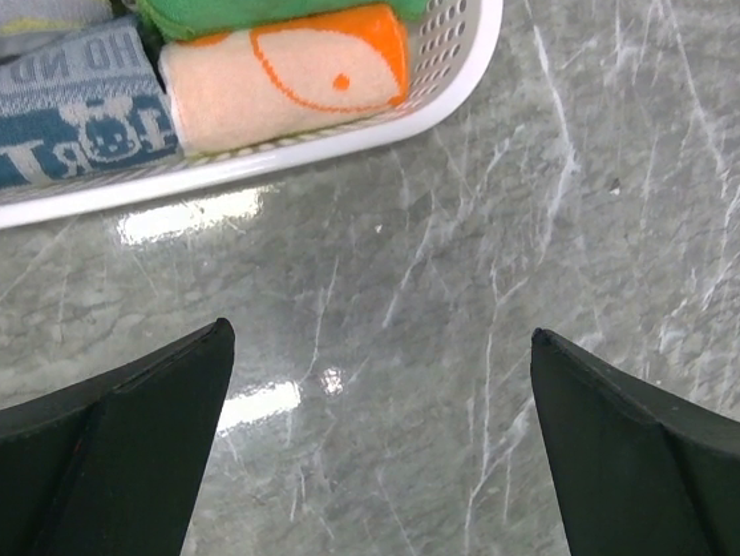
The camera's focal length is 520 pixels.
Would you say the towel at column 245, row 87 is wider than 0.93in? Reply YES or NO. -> YES
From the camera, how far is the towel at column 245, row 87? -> The camera is 10.3in from the towel at column 245, row 87.
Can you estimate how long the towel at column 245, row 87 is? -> Approximately 4.8in.
